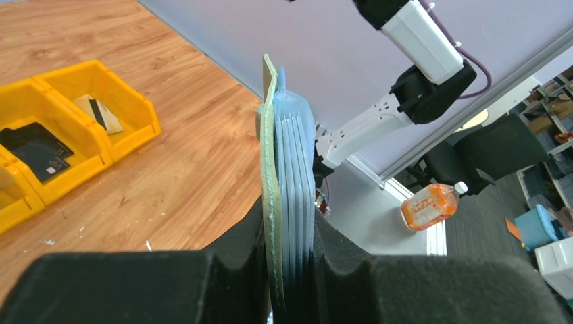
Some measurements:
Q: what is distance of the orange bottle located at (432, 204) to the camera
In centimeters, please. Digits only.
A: 83.7
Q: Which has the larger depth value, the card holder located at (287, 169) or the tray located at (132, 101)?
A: tray
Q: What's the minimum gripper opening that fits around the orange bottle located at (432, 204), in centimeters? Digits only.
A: 10.6
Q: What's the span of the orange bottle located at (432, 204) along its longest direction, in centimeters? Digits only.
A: 19.9
